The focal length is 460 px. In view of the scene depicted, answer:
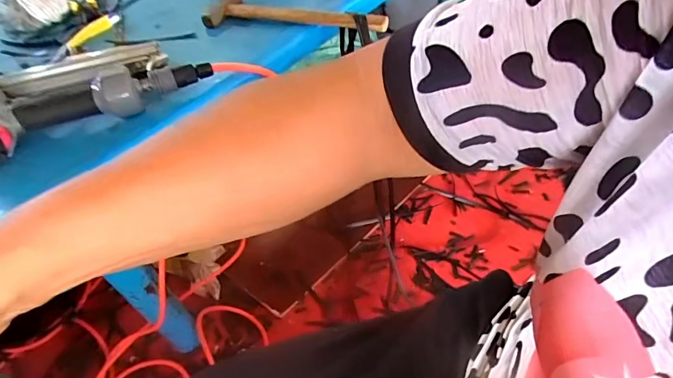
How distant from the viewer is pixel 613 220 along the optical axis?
19.4cm

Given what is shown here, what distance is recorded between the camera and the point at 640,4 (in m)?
0.17

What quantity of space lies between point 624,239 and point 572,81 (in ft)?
0.24

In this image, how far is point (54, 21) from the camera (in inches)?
30.20

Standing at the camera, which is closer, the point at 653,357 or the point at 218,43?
the point at 653,357

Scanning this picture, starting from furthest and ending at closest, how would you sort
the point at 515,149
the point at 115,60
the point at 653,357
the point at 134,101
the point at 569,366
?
the point at 115,60
the point at 134,101
the point at 515,149
the point at 569,366
the point at 653,357

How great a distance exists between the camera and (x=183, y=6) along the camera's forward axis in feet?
2.49

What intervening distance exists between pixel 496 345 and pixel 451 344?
0.152 feet

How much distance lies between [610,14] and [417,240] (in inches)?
32.52

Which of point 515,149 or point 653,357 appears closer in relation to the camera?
point 653,357

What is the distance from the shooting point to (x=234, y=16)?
0.72 m

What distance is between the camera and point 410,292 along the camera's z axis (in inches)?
36.35

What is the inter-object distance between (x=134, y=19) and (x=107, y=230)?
64.6 centimetres

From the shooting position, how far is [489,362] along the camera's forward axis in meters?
0.33

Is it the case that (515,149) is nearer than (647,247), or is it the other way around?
(647,247)

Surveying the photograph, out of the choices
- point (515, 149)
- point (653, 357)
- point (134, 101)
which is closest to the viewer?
point (653, 357)

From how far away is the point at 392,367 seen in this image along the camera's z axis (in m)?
0.37

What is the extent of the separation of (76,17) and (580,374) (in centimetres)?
83.9

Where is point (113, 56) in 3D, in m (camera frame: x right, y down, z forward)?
(-0.283, -0.166, 0.626)

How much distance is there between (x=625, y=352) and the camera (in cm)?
17.4

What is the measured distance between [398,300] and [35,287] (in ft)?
2.50

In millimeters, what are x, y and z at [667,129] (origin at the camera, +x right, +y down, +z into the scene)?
(136, -24, 181)

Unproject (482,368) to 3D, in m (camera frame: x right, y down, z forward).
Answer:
(0.110, 0.135, 0.322)
